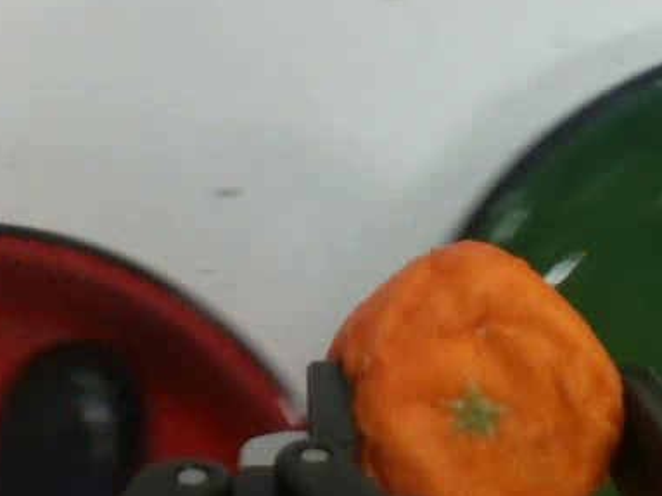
- Point to the orange.
- (477, 401)
